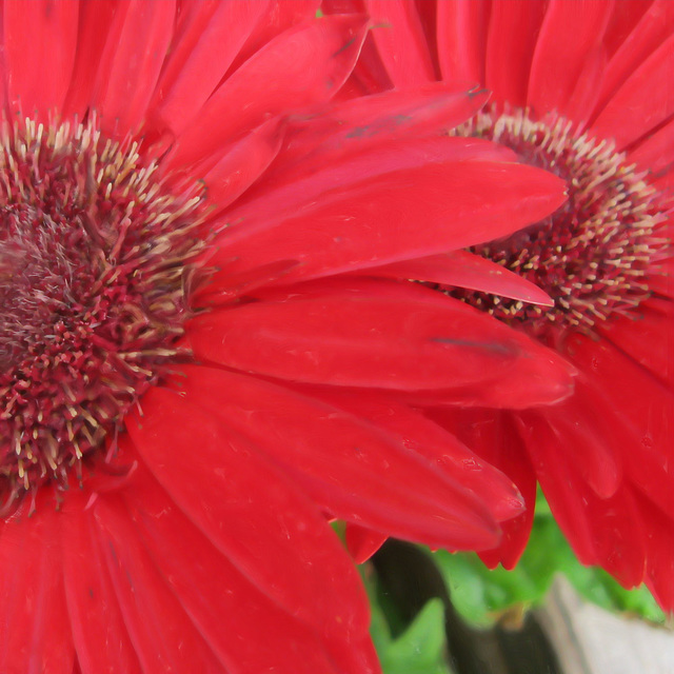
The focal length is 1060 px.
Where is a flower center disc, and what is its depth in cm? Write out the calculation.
Pixel: (577, 232)
Opposite edges: (552, 122), (594, 324)
Size in the image = sqrt((594 - 552)**2 + (324 - 122)**2) = 206 px
True size ~ 2.2 cm
Distance = focal length * true size / size in the image = 1060 * 2.2 / 206 = 11.3 cm
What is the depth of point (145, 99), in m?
0.117
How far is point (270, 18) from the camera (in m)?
0.114
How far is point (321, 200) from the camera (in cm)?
10.2
